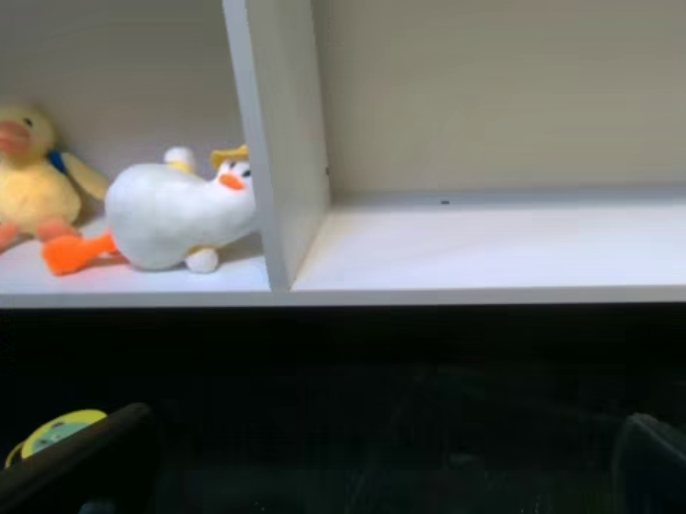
(1) From the camera's view, which side of the white duck at <179, 215> faces away from the yellow plush duck at <24, 181>, right or left, so a sideways reach there won't hit the yellow plush duck at <24, 181>?
Solution: right
(2) If the white duck at <179, 215> were stacked directly on top of the yellow plush duck at <24, 181>, which way would the white duck at <179, 215> have to shift sideways in the image: left or right?
Solution: left
